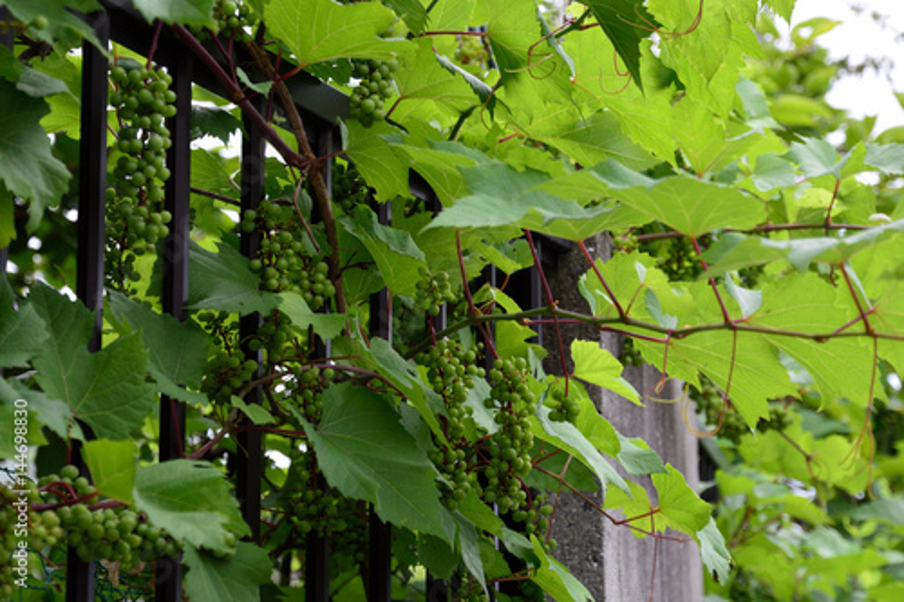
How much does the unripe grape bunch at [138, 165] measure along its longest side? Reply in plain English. Roughly 15.6 cm at its longest.
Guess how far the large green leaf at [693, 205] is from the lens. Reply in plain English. Around 98.8 cm.
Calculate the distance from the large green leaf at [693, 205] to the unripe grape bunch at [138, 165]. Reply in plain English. It comes to 40.6 cm.
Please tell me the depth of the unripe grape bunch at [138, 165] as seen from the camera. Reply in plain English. The camera is 100.2 cm from the unripe grape bunch at [138, 165].
